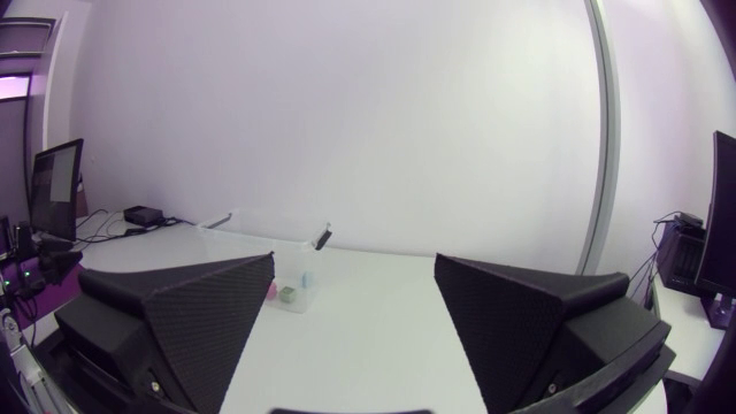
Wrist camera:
Q1. Tell me if pixel (347, 84) is beyond 110 cm from the camera. Return JSON.
A1. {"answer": false}

Q2. Quick one: depth of pixel (450, 384)? Report lengths in centimetres. Return JSON.
A2. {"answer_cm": 32.4}

Q3. Tell me how far it is between pixel (183, 223) and pixel (450, 384). Report lengths in centimetres. Return JSON.
A3. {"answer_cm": 117.3}

Q4. How far off is pixel (262, 20) from pixel (516, 93)? Report lengths in centimetres. Return JSON.
A4. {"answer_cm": 89.9}

Q5. Does pixel (190, 177) appear closer to the camera than pixel (262, 20) in this picture? Return JSON.
A5. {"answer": false}

Q6. What is the Euclidean distance between pixel (347, 84) and pixel (190, 177)? Report lengths in centimetres. Return JSON.
A6. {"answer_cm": 76.1}

Q7. Is pixel (446, 355) less than 70 cm out from the lens? Return JSON.
A7. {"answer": true}

Q8. Depth to pixel (183, 223), please. Report lengths in centimetres. Return JSON.
A8. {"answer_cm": 99.8}

